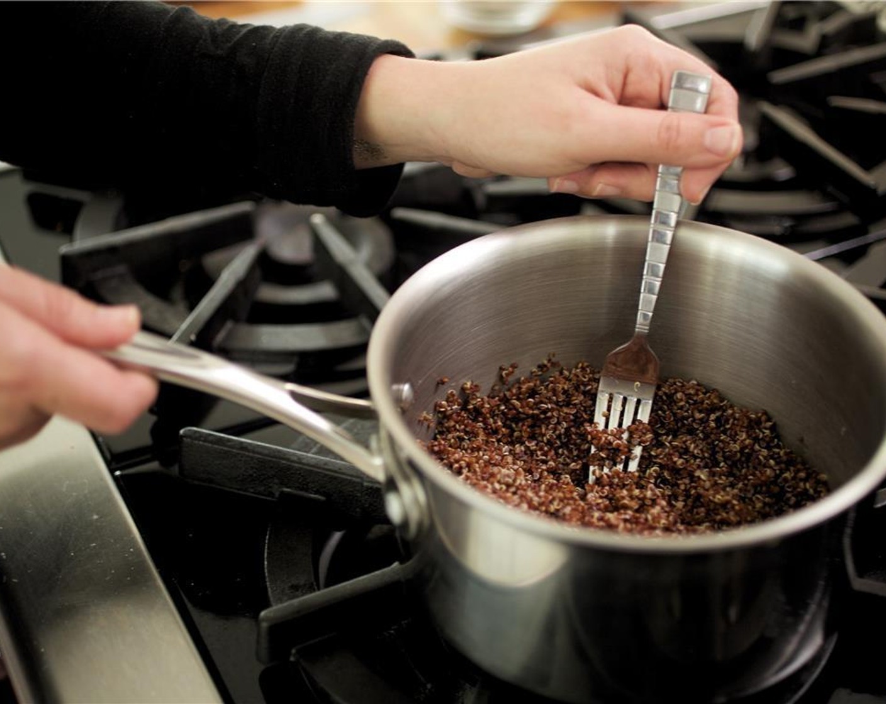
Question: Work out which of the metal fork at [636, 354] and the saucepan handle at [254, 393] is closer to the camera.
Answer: The saucepan handle.

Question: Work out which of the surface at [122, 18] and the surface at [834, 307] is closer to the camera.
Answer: The surface at [834, 307].

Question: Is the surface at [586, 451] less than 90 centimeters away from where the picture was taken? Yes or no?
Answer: Yes.

